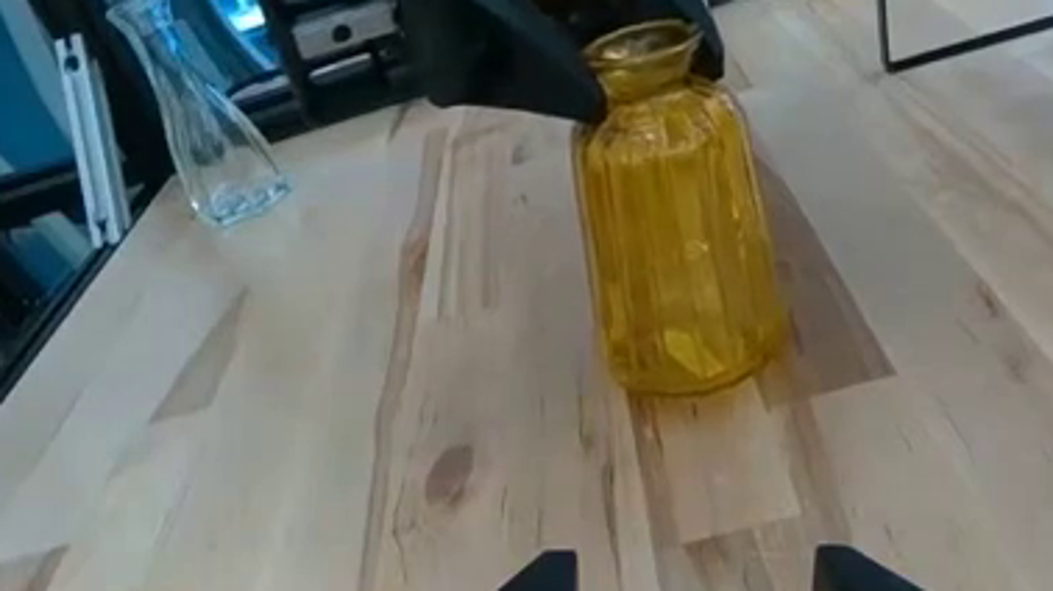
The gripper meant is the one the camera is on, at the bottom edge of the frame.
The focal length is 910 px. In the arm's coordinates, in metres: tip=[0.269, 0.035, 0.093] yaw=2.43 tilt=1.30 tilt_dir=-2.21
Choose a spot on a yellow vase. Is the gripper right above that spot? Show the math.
Yellow vase: at (692, 316)
Going straight down, the gripper lands: below the image
Error right in the image ≈ -0.003 m
Error up in the image ≈ 0.176 m
Image right, in the arm's axes = (cos(yaw), sin(yaw)) = (cos(2.43), sin(2.43)) = (-0.757, 0.653)
Image up, in the arm's axes = (-sin(yaw), cos(yaw)) = (-0.653, -0.757)
Move = error right × image right + error up × image up = -0.003 × (-0.757, 0.653) + 0.176 × (-0.653, -0.757) = (-0.113, -0.135) m
Goal = tip + move = (0.269, 0.035) + (-0.113, -0.135) = (0.156, -0.100) m
Distance to move = √((-0.113)² + (-0.135)²) = 0.176 m
Lined up (within 0.02 m)? 0.176 ≥ 0.02, so no
